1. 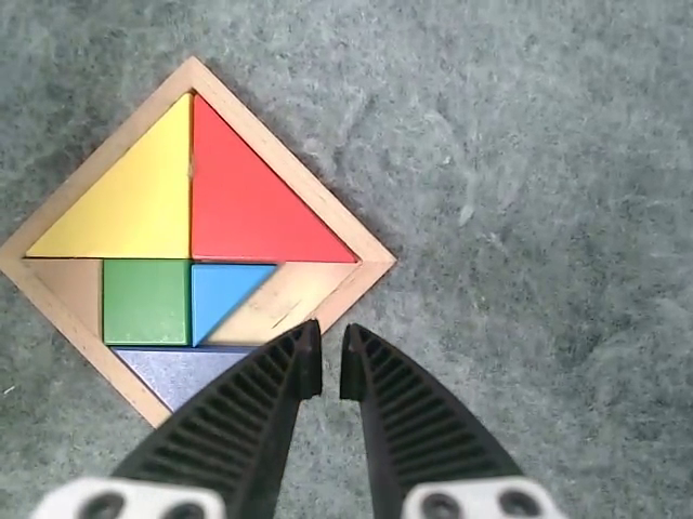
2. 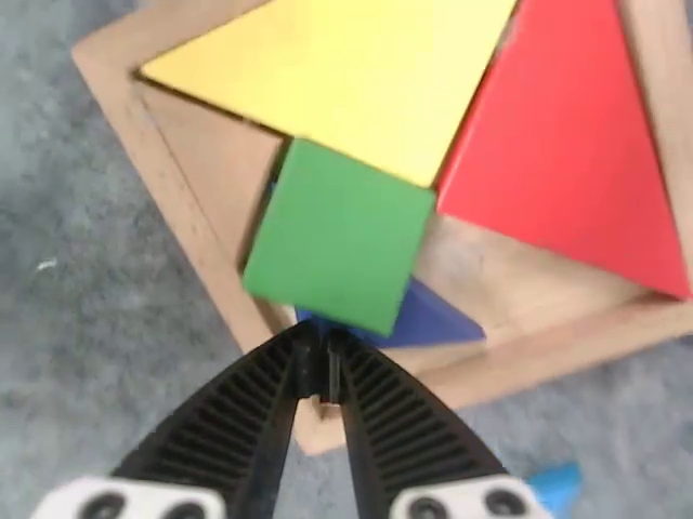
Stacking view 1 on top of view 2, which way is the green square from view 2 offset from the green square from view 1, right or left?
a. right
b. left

a. right

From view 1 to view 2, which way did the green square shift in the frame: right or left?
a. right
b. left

a. right

